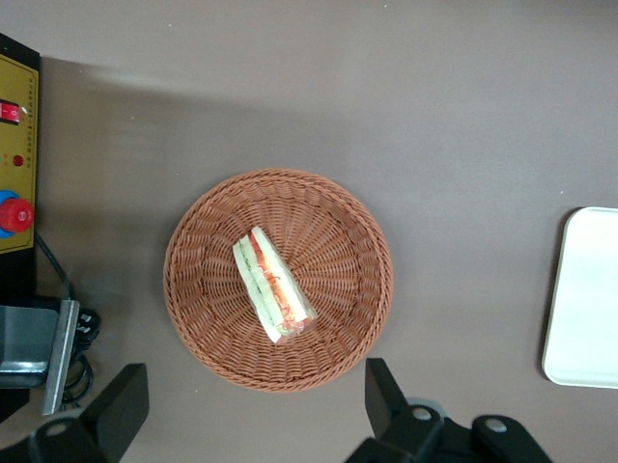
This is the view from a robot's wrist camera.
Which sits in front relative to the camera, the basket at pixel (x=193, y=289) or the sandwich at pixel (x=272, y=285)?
The sandwich.
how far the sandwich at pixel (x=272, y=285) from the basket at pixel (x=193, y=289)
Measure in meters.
0.140 meters.
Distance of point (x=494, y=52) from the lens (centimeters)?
50.2 centimeters.
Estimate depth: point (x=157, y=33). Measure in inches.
19.4 inches.
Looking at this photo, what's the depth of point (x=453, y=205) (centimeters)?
52.7 centimeters.
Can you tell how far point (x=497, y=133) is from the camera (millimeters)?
515 millimeters.
